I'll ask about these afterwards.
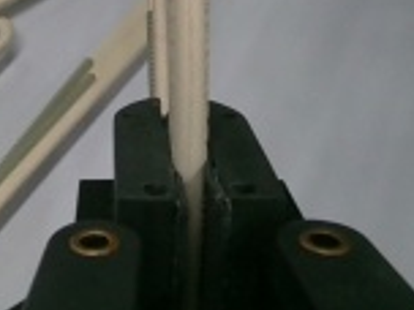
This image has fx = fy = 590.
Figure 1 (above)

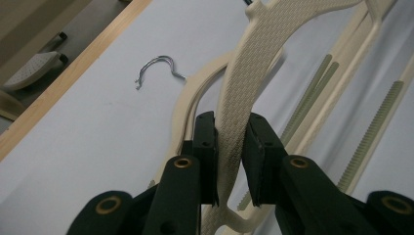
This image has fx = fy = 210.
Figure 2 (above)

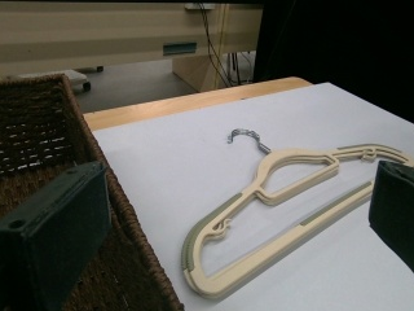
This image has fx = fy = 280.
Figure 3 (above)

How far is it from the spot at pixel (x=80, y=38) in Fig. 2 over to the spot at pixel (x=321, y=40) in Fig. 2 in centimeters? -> My estimate is 190.1 cm.
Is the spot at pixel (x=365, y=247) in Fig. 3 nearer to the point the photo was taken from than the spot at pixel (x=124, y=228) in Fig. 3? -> no
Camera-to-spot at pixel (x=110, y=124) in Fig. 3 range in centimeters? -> Around 49.3 cm.
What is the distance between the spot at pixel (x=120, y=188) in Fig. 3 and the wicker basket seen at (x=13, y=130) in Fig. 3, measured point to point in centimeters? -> Somewhere around 22.1 cm.
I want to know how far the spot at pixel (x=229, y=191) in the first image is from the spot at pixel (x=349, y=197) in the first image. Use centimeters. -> I get 20.7 cm.
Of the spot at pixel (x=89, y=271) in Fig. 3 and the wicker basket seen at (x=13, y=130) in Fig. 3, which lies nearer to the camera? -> Closer: the spot at pixel (x=89, y=271) in Fig. 3
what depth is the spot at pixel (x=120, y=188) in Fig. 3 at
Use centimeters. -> Roughly 18.2 cm from the viewpoint.
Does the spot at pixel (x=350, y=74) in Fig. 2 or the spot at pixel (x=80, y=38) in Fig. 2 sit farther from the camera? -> It's the spot at pixel (x=80, y=38) in Fig. 2.
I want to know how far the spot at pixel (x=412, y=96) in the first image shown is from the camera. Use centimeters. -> 31.6 cm.
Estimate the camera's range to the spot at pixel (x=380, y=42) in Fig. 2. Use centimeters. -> 18.8 cm from the camera.
